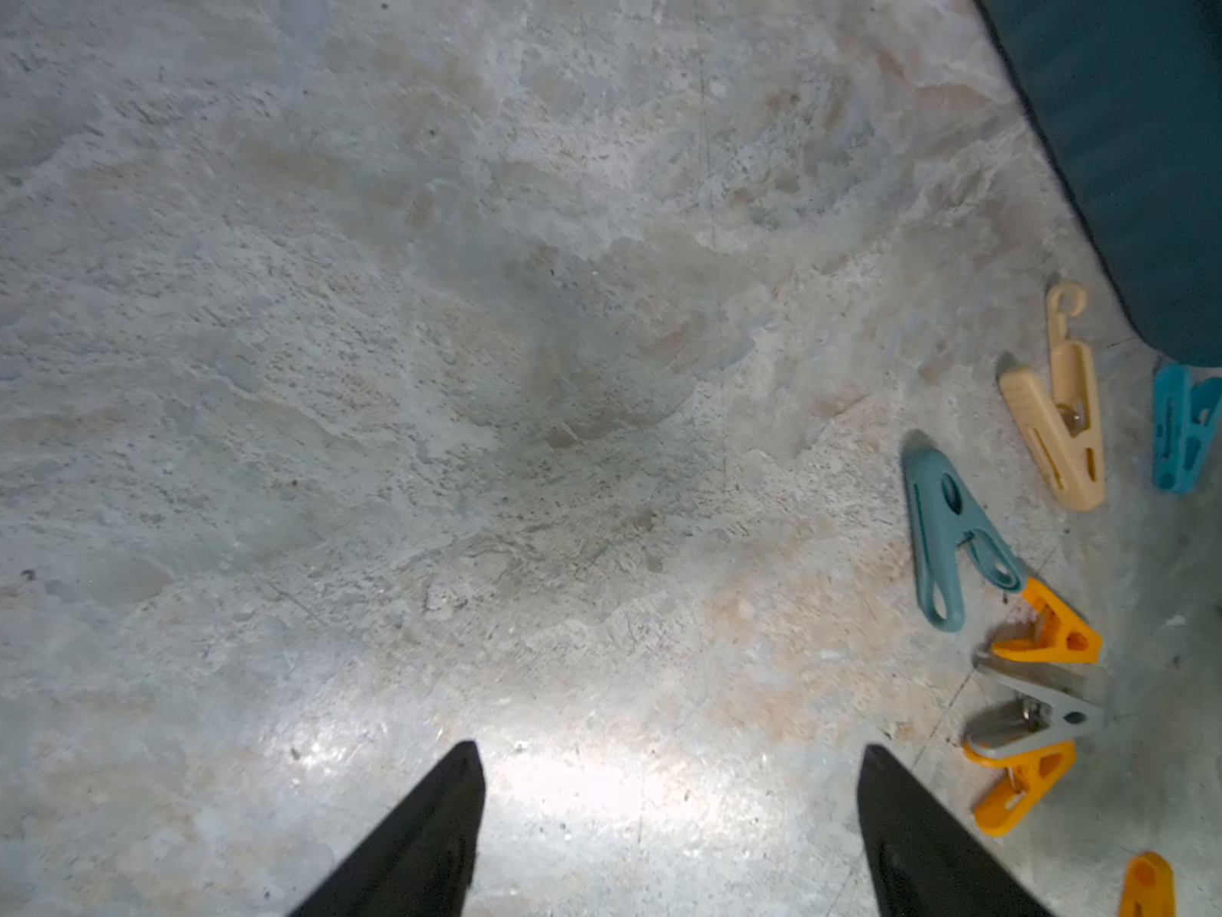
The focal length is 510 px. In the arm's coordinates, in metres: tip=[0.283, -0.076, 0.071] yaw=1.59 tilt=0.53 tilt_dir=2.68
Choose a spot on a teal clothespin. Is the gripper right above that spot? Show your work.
Teal clothespin: pixel (1186, 409)
Where the gripper would land: (616, 644)
Gap right in the image: about 0.227 m
Gap up in the image: about 0.070 m
Image right, in the arm's axes = (cos(yaw), sin(yaw)) = (cos(1.59), sin(1.59)) = (-0.019, 1.000)
Image up, in the arm's axes = (-sin(yaw), cos(yaw)) = (-1.000, -0.019)
Move = gap right * image right + gap up * image up = 0.227 * (-0.019, 1.000) + 0.070 * (-1.000, -0.019) = (-0.074, 0.226) m
Goal = tip + move = (0.283, -0.076) + (-0.074, 0.226) = (0.209, 0.150) m
Length of the move = sqrt((-0.074)^2 + 0.226^2) = 0.238 m
Lined up (within 0.02 m)? 0.238 >= 0.02, so no
